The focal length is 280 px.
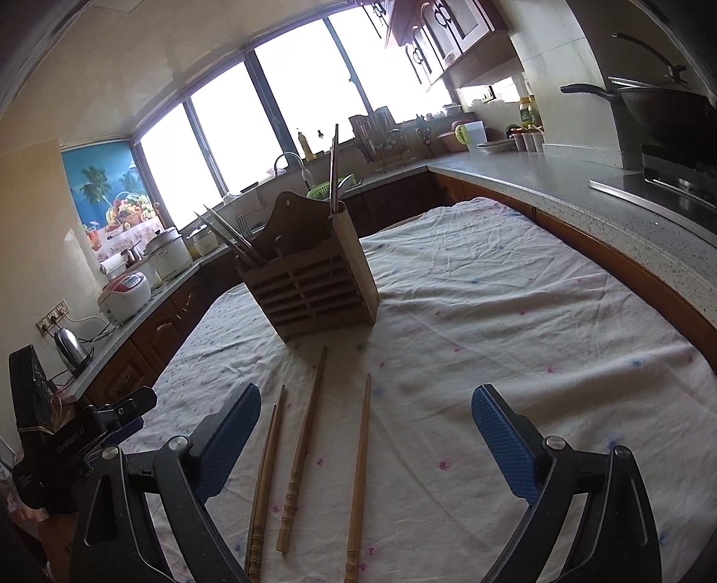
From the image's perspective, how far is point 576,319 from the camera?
0.686ft

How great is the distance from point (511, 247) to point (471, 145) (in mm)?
1078

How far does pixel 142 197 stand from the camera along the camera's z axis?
1.69 meters

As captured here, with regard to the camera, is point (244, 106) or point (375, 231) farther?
point (244, 106)

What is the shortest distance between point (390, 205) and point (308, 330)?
1.11 metres

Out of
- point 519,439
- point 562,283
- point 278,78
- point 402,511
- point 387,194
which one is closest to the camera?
point 519,439

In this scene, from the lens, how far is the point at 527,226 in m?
0.40

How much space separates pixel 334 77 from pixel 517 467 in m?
2.27

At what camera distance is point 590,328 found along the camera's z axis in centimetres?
19.3

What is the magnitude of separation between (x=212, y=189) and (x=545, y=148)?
2296 millimetres

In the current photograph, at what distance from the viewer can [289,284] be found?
0.33 meters

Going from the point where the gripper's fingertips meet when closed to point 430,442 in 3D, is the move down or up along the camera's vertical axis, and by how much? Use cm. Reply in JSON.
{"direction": "down", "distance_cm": 6.2}

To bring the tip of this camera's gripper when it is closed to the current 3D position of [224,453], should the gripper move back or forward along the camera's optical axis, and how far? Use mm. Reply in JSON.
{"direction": "back", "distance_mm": 56}

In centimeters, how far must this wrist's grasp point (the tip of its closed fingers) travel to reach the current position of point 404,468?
9.2

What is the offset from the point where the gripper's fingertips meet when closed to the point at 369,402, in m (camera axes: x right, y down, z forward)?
(0.004, 0.048, 0.107)

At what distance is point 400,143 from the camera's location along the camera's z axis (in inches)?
57.55

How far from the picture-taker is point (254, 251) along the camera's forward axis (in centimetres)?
34.8

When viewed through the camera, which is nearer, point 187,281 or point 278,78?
point 187,281

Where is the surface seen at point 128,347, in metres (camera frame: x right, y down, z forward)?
(-1.009, 0.170, 0.855)

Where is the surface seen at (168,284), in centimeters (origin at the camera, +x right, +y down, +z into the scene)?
(-114.9, -13.3, 132.7)

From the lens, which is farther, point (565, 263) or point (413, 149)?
point (413, 149)

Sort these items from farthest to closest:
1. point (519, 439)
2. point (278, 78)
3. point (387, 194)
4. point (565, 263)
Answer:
point (278, 78), point (387, 194), point (565, 263), point (519, 439)

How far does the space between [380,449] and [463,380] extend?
0.293ft

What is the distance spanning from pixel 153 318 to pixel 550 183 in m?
1.54

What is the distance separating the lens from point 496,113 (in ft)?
3.88

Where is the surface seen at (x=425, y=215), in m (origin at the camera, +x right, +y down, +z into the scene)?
(0.145, -0.215, 0.615)

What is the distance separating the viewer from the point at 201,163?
178.6cm
